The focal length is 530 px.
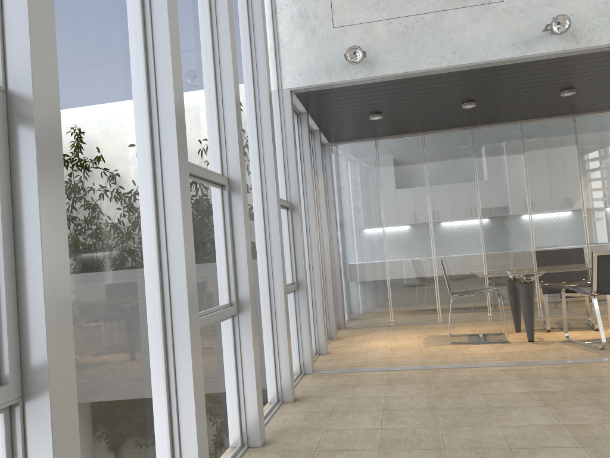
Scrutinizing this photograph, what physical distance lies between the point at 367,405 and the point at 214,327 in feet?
4.90

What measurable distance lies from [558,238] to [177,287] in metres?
6.28

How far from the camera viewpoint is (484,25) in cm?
473

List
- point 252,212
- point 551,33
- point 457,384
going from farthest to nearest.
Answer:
1. point 551,33
2. point 457,384
3. point 252,212

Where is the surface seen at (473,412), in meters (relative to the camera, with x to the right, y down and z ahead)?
(1.10, 1.19, 3.43)

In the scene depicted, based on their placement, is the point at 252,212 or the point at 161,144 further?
the point at 252,212

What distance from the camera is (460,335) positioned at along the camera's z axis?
6.27m

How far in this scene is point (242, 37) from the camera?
3.94 meters

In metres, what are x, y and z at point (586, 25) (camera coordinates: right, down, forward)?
(2.44, -1.76, 4.58)

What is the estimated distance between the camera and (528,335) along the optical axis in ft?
18.4

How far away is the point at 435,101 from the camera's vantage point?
5.91 meters

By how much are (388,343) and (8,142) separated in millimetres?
5304

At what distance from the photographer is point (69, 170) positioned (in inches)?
67.3

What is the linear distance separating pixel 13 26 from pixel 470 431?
2.98 metres

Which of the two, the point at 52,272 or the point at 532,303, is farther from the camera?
the point at 532,303

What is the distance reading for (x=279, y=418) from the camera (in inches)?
143

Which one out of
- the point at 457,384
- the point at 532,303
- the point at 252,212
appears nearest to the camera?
the point at 252,212

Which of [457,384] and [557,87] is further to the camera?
[557,87]

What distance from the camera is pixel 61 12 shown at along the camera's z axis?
1.74 m

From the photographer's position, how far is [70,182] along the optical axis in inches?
67.3

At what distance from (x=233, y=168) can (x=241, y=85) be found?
2.96 ft

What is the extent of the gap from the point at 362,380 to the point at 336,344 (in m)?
1.89

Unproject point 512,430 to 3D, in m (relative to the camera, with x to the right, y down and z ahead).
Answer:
(1.20, 1.16, 3.05)
